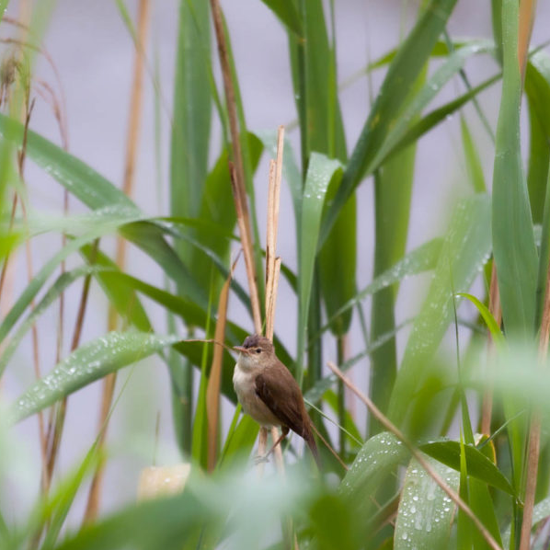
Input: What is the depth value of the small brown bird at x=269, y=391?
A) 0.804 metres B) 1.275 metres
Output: B
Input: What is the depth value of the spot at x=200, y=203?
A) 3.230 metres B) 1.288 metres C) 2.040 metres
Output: B
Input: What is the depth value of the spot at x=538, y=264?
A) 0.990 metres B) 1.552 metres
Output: A
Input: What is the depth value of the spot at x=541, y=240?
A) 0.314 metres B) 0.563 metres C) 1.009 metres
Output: C
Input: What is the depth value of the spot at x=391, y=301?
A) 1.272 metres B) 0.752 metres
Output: A
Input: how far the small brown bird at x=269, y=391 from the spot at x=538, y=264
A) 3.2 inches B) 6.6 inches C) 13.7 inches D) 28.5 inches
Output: C
